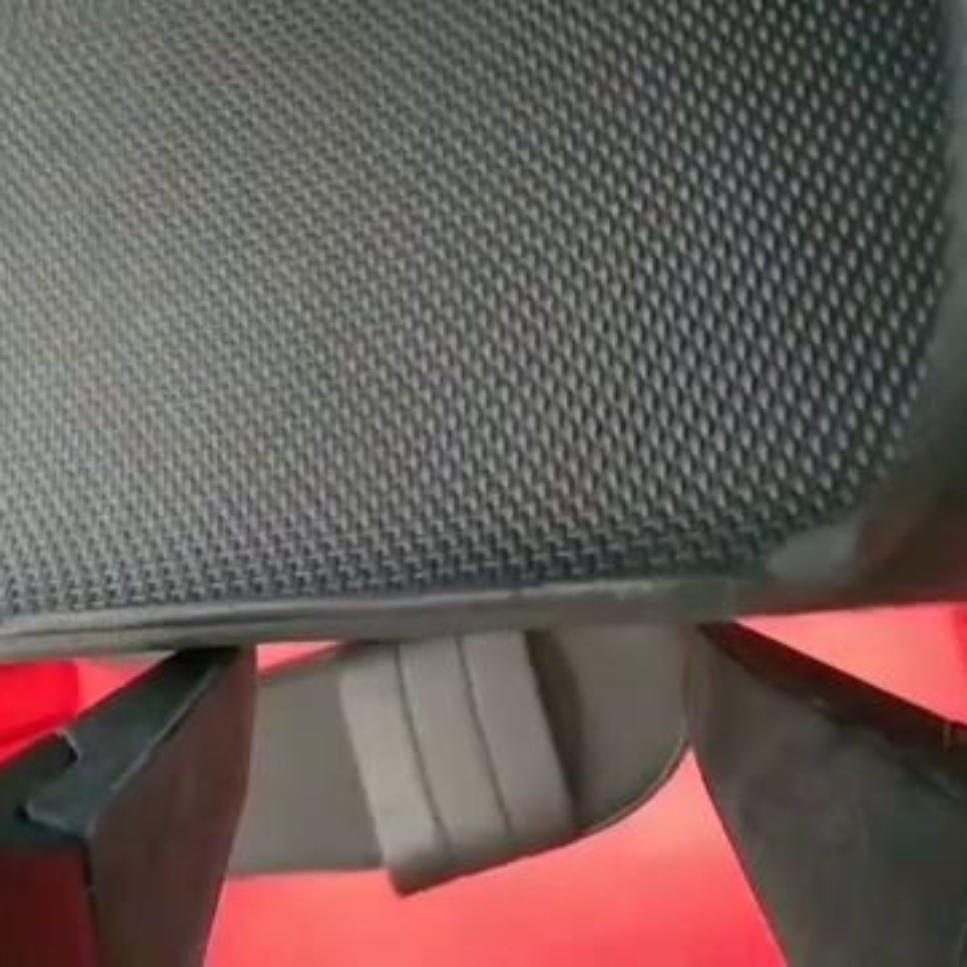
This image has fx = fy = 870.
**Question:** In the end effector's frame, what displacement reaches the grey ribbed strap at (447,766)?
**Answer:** Right: 12 mm; down: 155 mm; forward: 179 mm.

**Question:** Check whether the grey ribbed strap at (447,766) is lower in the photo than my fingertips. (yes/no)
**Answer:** Yes.

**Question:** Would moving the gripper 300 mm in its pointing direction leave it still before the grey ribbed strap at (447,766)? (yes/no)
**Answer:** No.

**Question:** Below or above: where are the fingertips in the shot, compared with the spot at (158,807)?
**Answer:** Above.

